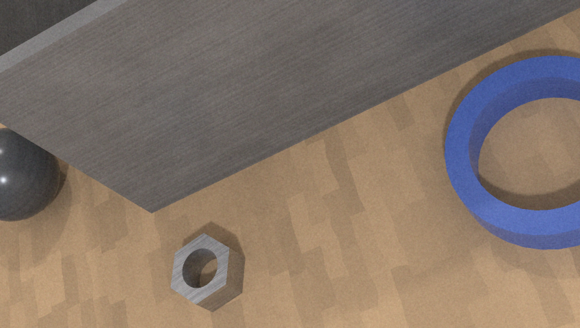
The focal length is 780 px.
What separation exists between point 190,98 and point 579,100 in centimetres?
21.4

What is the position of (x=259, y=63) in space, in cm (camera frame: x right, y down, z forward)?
(-1.7, -5.4, 42.1)

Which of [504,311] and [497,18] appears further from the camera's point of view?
[497,18]

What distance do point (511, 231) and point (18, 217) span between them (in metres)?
0.34

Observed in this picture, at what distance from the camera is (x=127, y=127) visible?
440 millimetres

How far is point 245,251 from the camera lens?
481 millimetres

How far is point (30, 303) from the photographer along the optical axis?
1.770 ft

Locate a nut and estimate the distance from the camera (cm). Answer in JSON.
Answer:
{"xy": [194, 266], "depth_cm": 48.2}

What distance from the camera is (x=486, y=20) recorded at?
0.44 m

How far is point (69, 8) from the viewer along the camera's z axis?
0.52m

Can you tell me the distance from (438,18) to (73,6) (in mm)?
252

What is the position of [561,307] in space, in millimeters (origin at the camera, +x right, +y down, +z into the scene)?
(136, 72, 388)

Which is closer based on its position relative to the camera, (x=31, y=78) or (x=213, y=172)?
(x=31, y=78)

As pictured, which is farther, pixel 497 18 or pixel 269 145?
pixel 269 145

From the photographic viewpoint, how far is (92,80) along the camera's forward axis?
15.76 inches

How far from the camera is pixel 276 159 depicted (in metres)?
0.50

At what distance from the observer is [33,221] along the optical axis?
0.57 m

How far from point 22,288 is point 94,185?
0.288 ft
